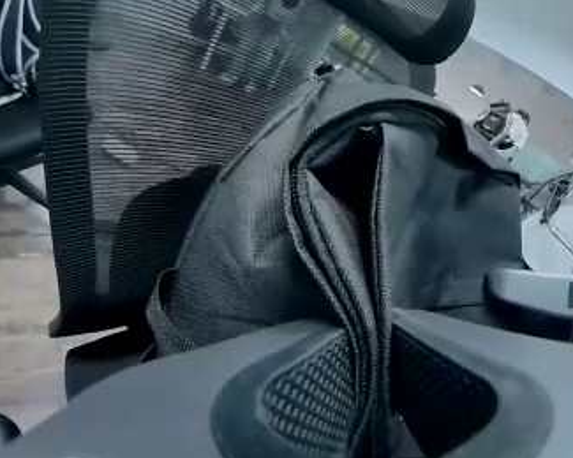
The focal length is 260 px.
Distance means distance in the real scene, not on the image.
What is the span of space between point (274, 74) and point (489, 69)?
399.3cm

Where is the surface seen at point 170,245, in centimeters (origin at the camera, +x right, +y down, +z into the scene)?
(-14.0, 2.2, 32.9)

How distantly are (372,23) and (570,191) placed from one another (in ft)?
3.492

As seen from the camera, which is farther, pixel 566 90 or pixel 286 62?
pixel 566 90

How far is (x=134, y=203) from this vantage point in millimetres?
282

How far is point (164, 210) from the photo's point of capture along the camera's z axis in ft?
0.995

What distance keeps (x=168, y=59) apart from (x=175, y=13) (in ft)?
0.136

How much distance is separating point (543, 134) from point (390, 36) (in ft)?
12.175

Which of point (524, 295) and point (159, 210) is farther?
point (159, 210)

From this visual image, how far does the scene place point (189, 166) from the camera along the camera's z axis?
29.1 cm

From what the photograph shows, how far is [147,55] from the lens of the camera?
0.206 m

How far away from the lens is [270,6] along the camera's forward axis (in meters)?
0.220

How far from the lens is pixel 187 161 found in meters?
0.286

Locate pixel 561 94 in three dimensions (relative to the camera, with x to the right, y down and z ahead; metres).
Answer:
(3.224, -1.553, 1.797)

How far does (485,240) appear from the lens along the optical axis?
161 millimetres

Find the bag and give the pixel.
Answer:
(327,245)

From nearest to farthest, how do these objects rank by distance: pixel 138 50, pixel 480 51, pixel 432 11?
pixel 138 50, pixel 432 11, pixel 480 51

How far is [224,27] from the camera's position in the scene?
21.8cm
